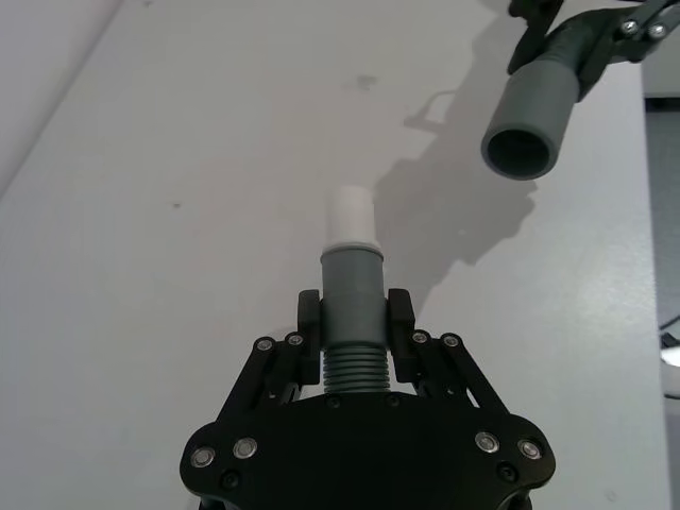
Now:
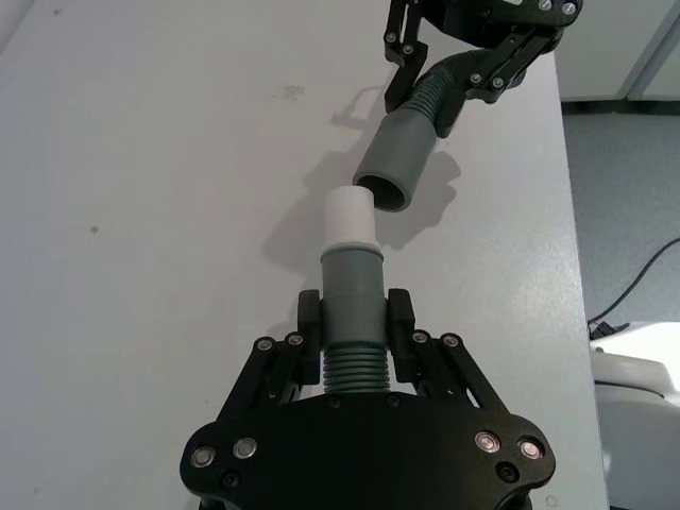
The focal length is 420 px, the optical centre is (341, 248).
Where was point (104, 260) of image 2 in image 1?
[203, 232]
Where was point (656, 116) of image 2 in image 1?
out of view
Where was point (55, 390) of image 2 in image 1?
[160, 343]
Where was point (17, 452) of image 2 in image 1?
[129, 391]
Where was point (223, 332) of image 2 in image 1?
hidden
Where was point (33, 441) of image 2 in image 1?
[141, 384]
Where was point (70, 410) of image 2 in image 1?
[172, 362]
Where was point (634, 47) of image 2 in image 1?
out of view
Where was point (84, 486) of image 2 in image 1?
[182, 428]
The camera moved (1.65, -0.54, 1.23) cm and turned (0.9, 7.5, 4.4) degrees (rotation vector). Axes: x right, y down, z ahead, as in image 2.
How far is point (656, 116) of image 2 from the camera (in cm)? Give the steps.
Same point in image 1: out of view, so can't triangulate
Depth ≈ 132.6 cm
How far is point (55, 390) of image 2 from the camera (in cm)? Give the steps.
Same point in image 1: (160, 343)
Lens distortion: small
With the camera's turn undone = (160, 343) rotated by (-0.9, -7.5, -4.4) degrees = (99, 374)
Shift in x = 99 - 55 = 44 px
Pixels from centre = 99 - 341 = -242 px
Depth = (focal length * move right - pixels from centre * move ahead) / shift = (420 * 1.65 - (-242) * 1.23) / 44 = (693 - (-297.66)) / 44 = 990.66 / 44 = 22.5 cm
